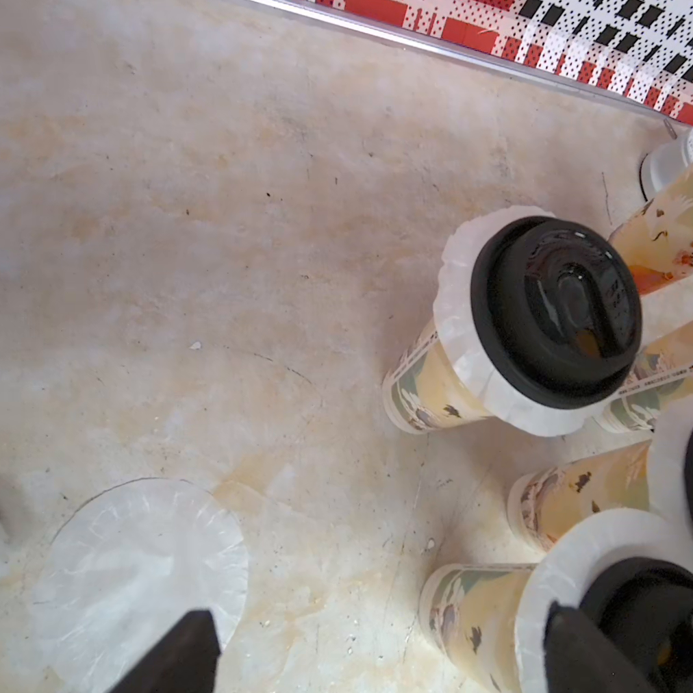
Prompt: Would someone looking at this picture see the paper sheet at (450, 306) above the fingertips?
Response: yes

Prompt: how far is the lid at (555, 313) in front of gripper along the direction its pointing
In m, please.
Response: 0.127

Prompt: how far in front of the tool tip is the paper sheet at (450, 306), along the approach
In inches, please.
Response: 5.5

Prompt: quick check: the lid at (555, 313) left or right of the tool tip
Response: right

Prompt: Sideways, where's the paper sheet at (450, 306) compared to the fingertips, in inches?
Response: right: 1.3

